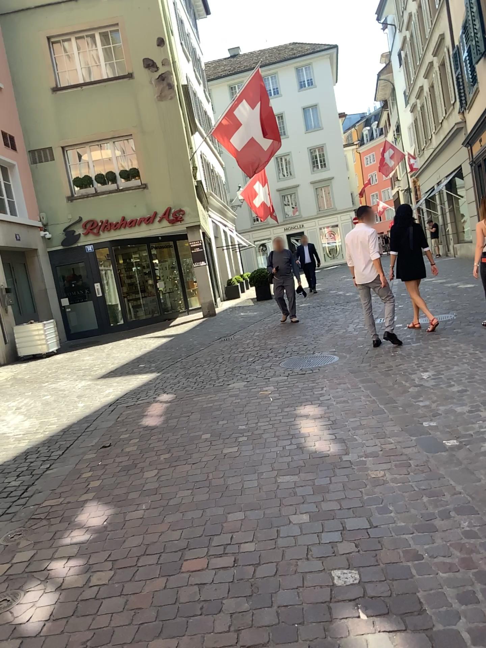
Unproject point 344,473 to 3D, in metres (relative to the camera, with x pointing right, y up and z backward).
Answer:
(0.60, -0.90, -3.23)

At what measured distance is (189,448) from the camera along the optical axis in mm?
4129

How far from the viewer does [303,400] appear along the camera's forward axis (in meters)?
4.82

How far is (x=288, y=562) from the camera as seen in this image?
2.39 metres

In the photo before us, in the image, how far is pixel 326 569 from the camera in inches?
90.3

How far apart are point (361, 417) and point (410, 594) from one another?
2.13 m

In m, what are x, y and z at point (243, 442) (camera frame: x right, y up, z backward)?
(-0.01, -0.90, -4.02)

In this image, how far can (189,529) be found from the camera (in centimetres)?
284

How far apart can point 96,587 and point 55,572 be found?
330mm

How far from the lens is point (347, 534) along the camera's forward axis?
8.36ft

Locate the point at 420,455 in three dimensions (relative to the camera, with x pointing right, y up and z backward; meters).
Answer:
(1.08, -0.82, -3.31)

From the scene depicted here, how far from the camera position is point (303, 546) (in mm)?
2498

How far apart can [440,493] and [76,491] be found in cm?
235

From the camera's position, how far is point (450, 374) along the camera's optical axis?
15.9ft

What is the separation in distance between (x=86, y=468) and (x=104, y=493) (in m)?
0.63

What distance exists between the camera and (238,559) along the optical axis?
2.48 metres
